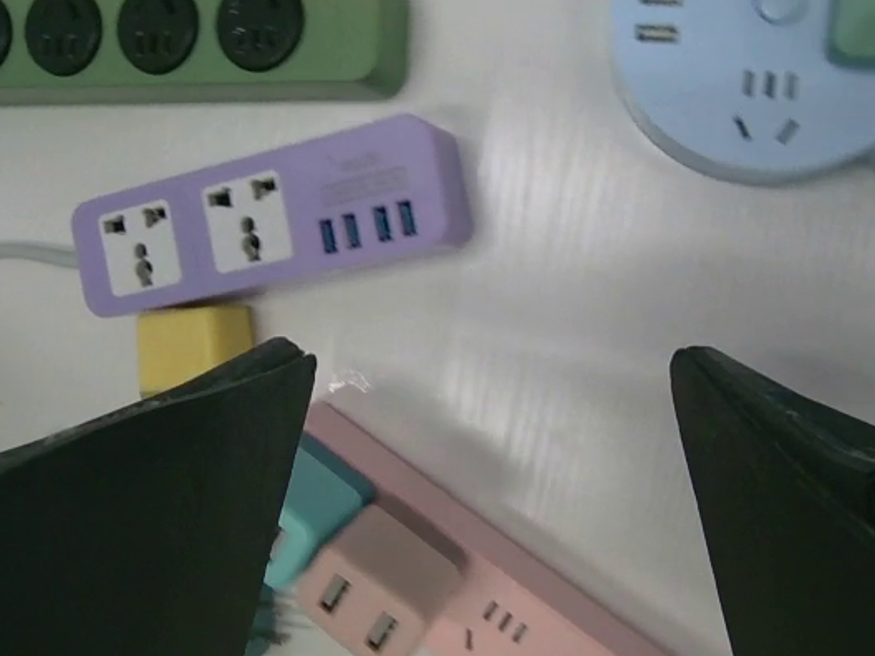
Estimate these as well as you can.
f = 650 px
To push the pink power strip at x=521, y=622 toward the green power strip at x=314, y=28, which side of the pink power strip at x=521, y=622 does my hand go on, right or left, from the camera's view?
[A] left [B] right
[B]

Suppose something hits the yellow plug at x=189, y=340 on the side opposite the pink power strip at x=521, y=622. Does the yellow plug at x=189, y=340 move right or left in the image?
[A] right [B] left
[A]

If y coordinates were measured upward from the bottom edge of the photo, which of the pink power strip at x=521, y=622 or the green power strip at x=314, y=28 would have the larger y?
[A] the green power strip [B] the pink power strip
[A]

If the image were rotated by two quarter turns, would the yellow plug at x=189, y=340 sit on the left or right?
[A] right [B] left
[A]

